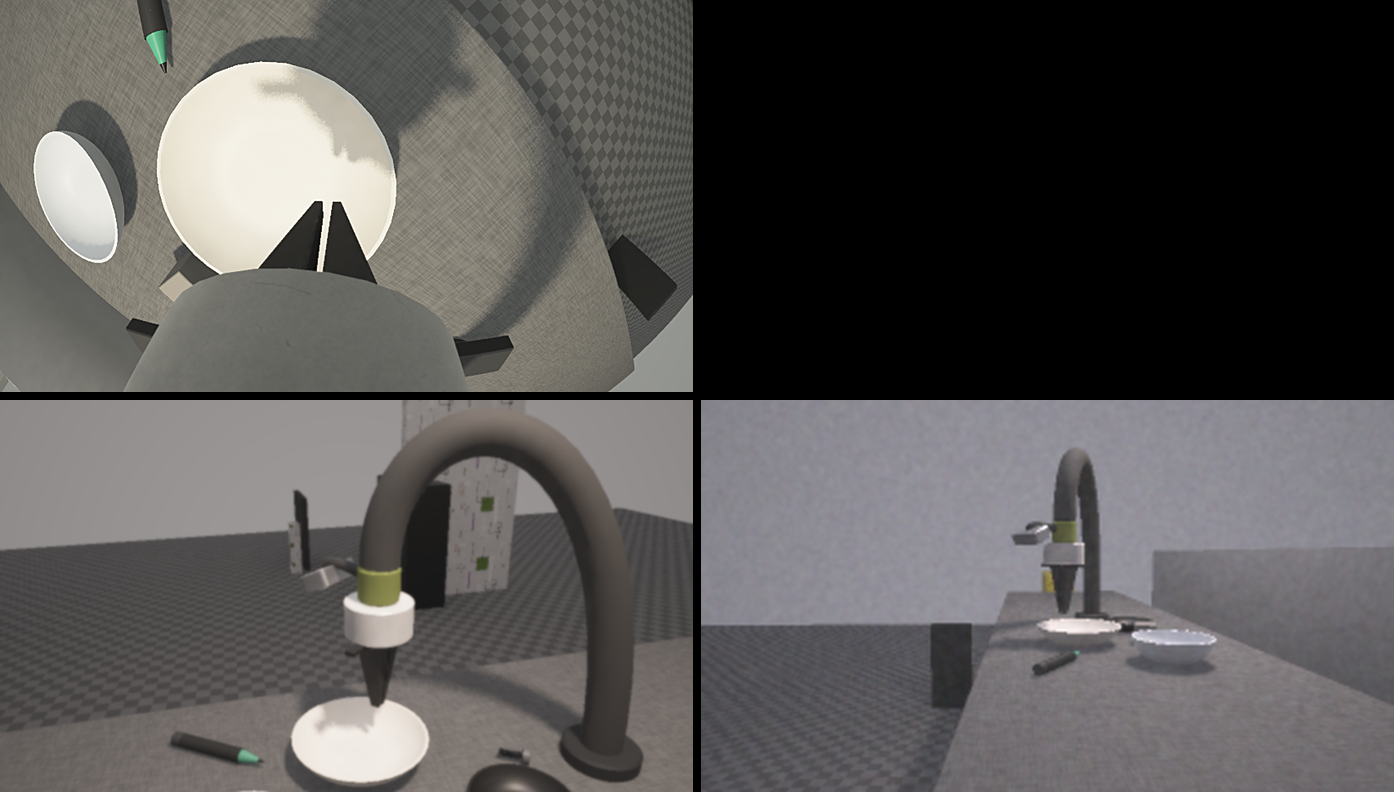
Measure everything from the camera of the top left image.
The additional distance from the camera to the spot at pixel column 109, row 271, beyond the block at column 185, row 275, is 2.2 inches.
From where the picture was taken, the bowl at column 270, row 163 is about 8.0 inches away.
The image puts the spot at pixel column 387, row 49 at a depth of 6.8 inches.
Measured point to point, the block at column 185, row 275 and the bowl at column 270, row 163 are 4.7 inches apart.
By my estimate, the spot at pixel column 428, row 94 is 7.3 inches from the camera.
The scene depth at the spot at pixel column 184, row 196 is 7.6 inches.
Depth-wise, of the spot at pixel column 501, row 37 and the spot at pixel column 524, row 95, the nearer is the spot at pixel column 524, row 95.
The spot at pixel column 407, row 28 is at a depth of 6.5 inches.
